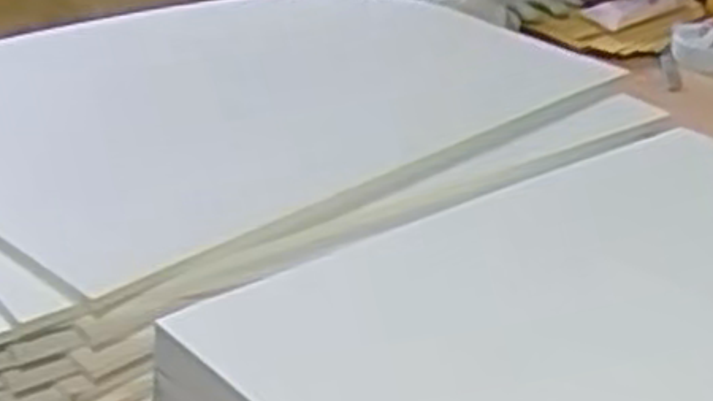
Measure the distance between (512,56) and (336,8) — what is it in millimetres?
176

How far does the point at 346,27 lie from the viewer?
42.95 inches

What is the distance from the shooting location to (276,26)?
3.587 feet

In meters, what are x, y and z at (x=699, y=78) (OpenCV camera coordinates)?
(0.366, -0.130, 1.226)

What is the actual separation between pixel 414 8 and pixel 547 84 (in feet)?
0.51

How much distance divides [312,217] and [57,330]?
17.3 centimetres

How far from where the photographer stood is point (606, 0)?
1309 millimetres

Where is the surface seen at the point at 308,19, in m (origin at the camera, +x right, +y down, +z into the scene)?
(-0.045, -0.169, 1.090)

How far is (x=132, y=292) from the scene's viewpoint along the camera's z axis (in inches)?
24.60

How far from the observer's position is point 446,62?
3.585 feet

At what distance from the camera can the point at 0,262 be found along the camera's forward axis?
640 mm

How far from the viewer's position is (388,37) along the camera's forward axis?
109.2 cm

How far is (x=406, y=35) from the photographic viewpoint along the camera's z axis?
1093 mm

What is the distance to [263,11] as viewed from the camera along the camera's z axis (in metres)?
1.09

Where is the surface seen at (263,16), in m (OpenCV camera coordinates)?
(-0.086, -0.171, 1.088)
